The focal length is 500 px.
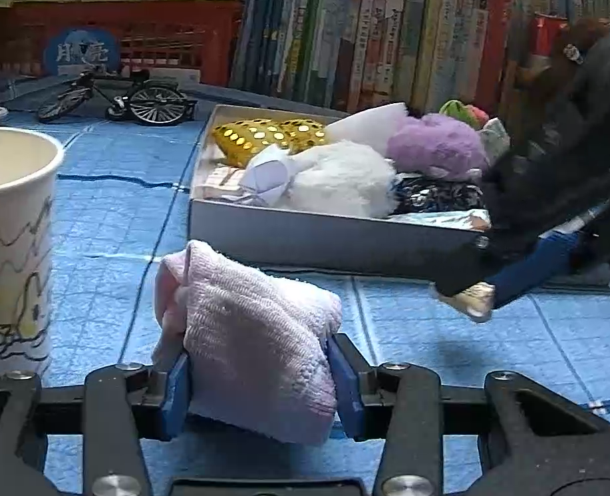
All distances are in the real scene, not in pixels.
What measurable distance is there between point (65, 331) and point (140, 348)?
36 mm

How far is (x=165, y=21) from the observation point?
535 mm

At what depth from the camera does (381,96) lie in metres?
0.66

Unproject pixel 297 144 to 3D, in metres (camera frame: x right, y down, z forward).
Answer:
(-0.006, -0.085, 0.401)

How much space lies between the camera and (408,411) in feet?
0.29

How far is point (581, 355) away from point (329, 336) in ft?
0.59

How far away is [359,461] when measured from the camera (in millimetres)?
169

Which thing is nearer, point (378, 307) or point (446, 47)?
point (378, 307)

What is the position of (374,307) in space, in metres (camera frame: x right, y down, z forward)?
(0.036, 0.031, 0.258)

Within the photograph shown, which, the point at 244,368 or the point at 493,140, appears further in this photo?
the point at 493,140

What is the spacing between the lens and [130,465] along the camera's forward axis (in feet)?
0.21

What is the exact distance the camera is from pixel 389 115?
38.2cm

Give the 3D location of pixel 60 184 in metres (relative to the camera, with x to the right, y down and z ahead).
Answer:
(-0.176, -0.045, 0.327)

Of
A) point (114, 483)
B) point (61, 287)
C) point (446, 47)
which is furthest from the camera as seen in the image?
point (446, 47)

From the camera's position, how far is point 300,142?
0.41m

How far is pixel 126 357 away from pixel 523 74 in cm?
63.7

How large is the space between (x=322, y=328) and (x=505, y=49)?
619 mm

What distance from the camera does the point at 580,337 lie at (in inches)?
10.11

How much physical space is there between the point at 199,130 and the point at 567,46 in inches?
19.25

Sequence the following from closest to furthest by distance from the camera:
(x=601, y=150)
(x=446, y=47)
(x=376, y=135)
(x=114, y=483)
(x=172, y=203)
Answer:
(x=114, y=483)
(x=601, y=150)
(x=172, y=203)
(x=376, y=135)
(x=446, y=47)

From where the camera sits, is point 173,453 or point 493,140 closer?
point 173,453

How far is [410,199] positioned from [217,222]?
146 millimetres

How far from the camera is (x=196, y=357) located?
5.27 inches
